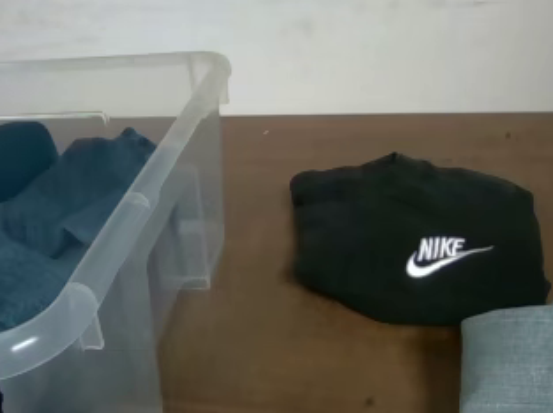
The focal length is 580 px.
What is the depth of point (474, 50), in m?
0.557
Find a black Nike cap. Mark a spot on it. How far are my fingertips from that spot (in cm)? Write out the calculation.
Where the fingertips would meet: pixel (269, 384), depth ≈ 9.5 cm
Black Nike cap: pixel (419, 244), depth ≈ 35.3 cm
Forward = object depth − fingertip depth = 35.3 − 9.5 = 25.8 cm
Right of the fingertips ≈ 9.2 cm
Down from the fingertips ≈ 0.8 cm
Distance = √(forward² + right² + down²) = √(25.8² + 9.2² + 0.8²) = 27.4 cm
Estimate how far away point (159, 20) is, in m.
0.594
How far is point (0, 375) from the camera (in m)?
0.161
